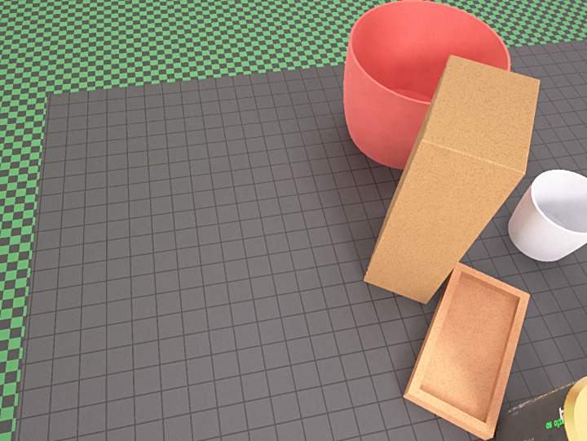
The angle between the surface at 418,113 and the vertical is 0 deg.
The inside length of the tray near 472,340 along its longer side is 12.3 cm.
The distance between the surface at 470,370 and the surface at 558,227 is 15.2 cm.
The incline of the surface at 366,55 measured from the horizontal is 84 deg.
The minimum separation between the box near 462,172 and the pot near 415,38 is 4.6 cm.
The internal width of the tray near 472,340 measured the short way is 5.7 cm.
